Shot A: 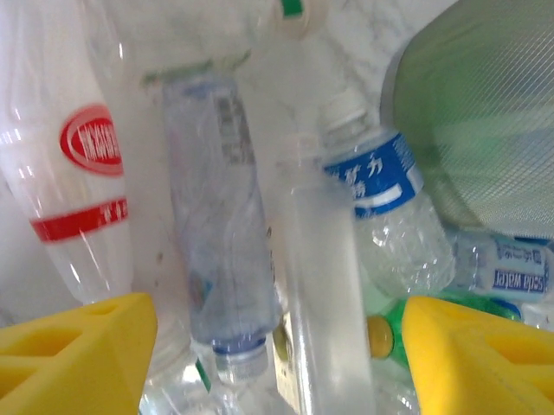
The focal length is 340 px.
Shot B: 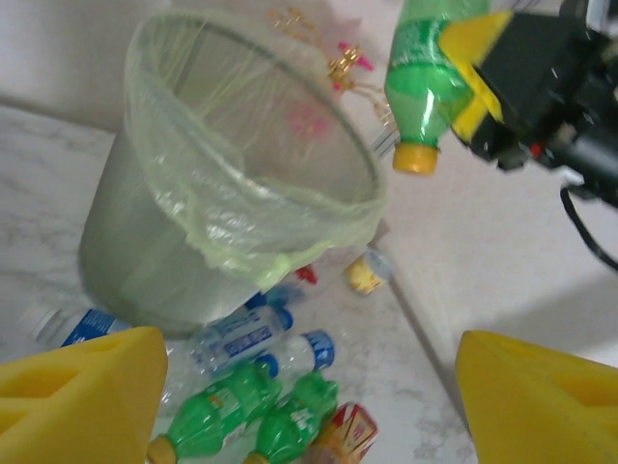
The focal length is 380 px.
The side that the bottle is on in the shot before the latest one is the right.
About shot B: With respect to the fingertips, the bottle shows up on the left side of the frame.
